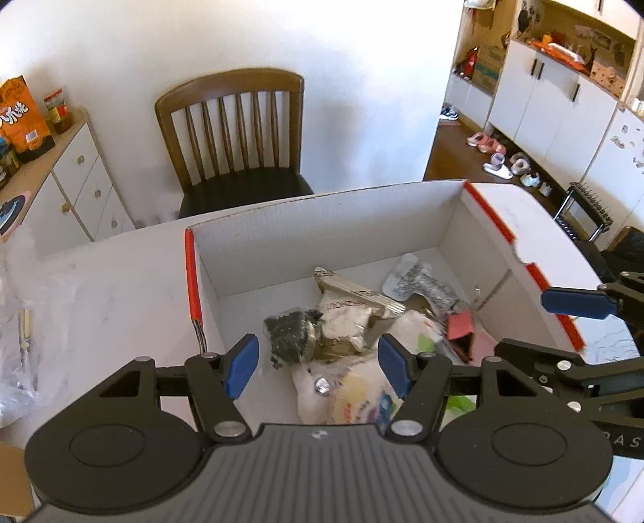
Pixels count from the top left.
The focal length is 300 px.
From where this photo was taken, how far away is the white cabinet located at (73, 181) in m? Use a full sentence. The distance from the camera to the white cabinet located at (73, 181) is 0.579 m.
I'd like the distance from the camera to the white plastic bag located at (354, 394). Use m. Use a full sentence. In camera coordinates, the white plastic bag located at (354, 394) has a depth of 0.192 m.
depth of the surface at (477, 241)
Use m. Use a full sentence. From the lens, the surface at (477, 241) is about 0.282 m away.
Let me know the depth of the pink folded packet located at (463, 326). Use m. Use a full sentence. From the viewpoint of this photo, the pink folded packet located at (463, 326) is 0.264 m away.
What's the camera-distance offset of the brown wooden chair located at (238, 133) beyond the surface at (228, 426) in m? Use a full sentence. The brown wooden chair located at (238, 133) is more remote from the camera than the surface at (228, 426) by 0.837 m.
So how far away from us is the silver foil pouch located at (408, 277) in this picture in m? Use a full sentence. The z-distance from the camera to the silver foil pouch located at (408, 277) is 0.318 m.
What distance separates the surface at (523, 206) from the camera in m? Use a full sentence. The surface at (523, 206) has a depth from the camera of 0.429 m.
